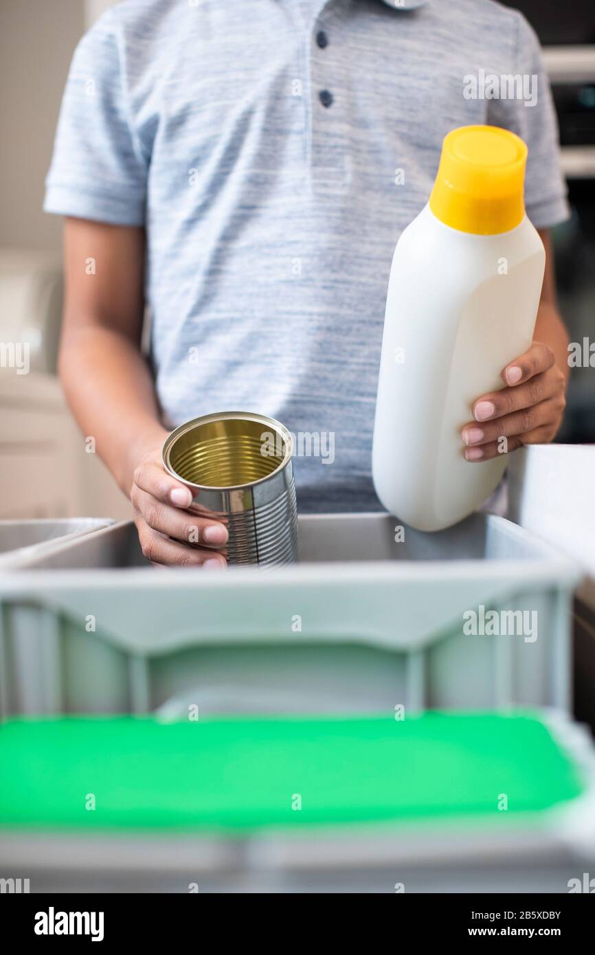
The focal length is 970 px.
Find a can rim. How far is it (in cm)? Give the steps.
Location: (222, 418)
Edges: (161, 453), (293, 440)
Span in the image = sqrt((293 - 161)**2 + (453 - 440)**2) = 133 px
Physical span ~ 8.0 cm
Distance = focal length * physical span / span in the image = 970 * 8.0 / 133 = 58.3 cm
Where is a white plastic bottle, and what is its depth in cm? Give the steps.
Location: (453, 327)
Edges: (416, 527), (492, 126)
Span in the image = sqrt((492 - 416)**2 + (527 - 126)**2) = 408 px
Physical span ~ 22.7 cm
Distance = focal length * physical span / span in the image = 970 * 22.7 / 408 = 54.0 cm
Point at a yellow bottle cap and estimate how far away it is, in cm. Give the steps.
Location: (480, 181)
Edges: (473, 232), (488, 126)
Span in the image = sqrt((488 - 473)**2 + (232 - 126)**2) = 107 px
Physical span ~ 5.6 cm
Distance = focal length * physical span / span in the image = 970 * 5.6 / 107 = 50.8 cm
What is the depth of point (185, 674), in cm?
46.3
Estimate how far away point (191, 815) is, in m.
0.390
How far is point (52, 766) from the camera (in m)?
0.421
